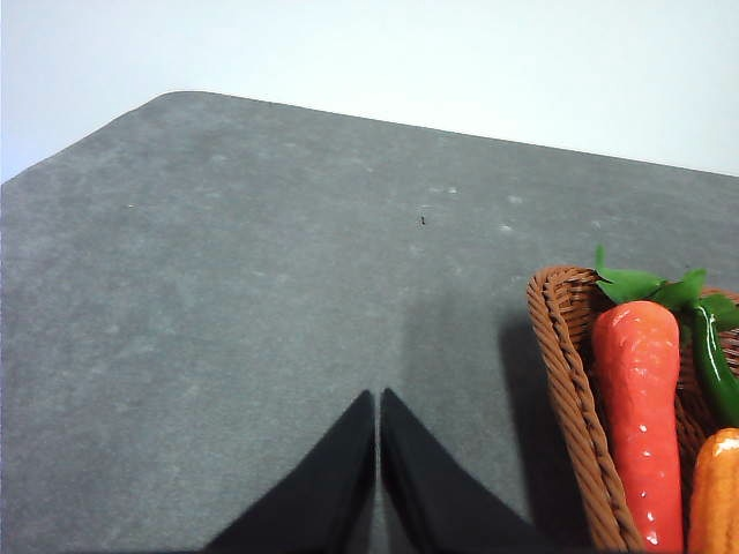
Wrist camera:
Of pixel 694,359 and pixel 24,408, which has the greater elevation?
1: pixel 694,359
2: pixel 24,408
1
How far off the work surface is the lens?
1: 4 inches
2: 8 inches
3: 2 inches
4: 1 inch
2
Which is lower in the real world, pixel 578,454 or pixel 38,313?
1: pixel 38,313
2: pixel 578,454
1
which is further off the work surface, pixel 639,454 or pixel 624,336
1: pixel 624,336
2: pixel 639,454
1
